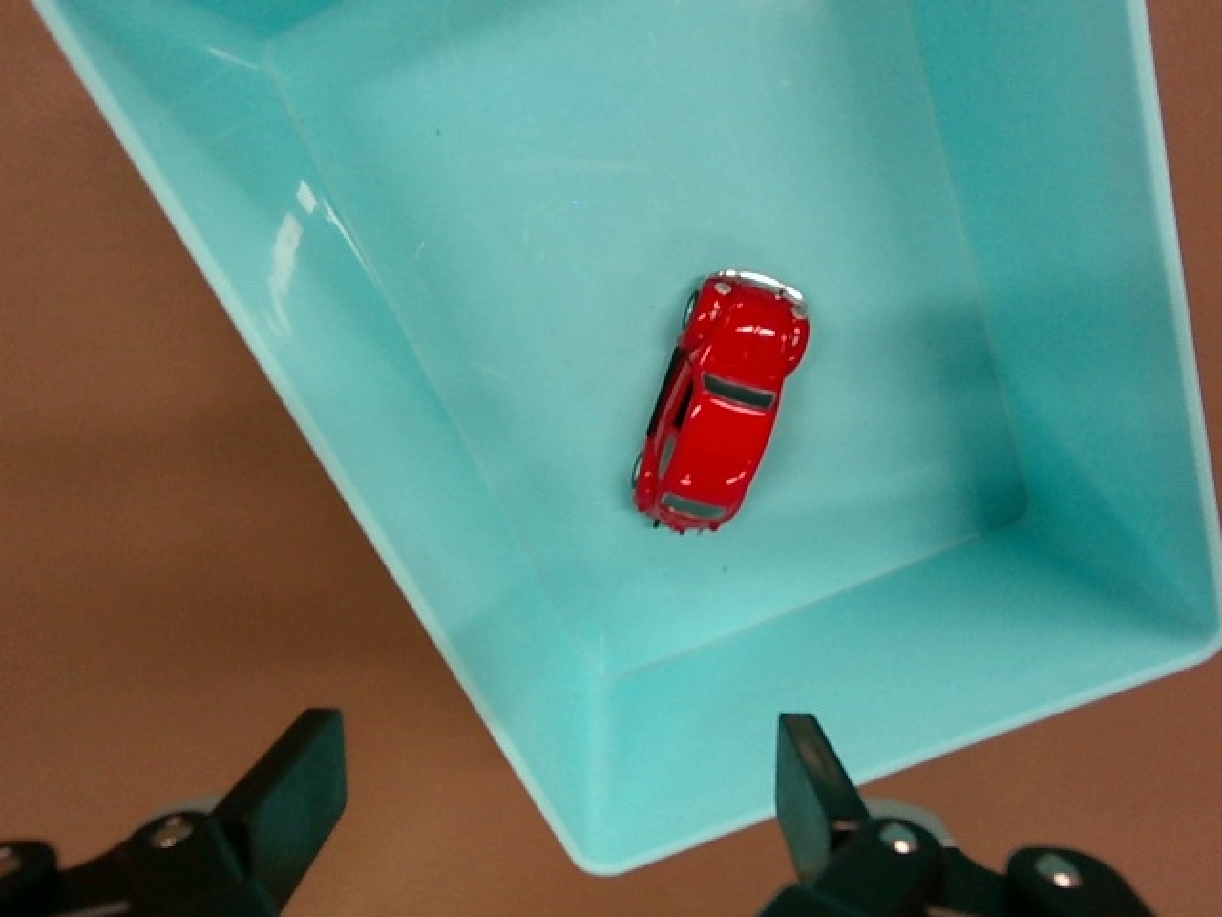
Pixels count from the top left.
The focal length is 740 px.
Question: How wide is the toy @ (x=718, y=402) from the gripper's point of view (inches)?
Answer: 1.9 in.

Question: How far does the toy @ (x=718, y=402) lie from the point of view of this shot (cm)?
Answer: 27.7 cm.

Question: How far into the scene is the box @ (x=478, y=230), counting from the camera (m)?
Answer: 0.284 m.

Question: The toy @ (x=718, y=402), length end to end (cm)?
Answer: 10.8 cm.

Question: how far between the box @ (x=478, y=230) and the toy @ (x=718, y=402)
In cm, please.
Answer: 11.3 cm.

